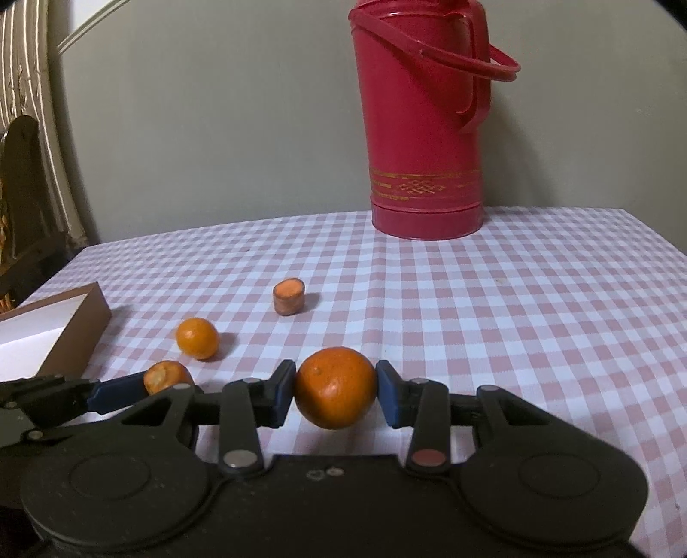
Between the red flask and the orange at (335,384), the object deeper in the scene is the red flask.
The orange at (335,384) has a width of 33 millimeters.
